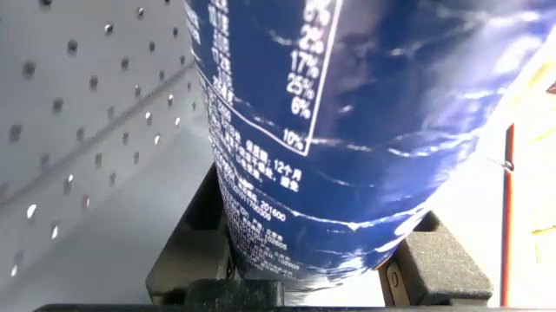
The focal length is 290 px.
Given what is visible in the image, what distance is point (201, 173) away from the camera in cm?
22.8

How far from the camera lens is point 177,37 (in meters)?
0.198

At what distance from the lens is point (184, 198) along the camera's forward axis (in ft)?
0.711

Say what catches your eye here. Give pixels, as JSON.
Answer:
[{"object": "can", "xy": [348, 130]}]
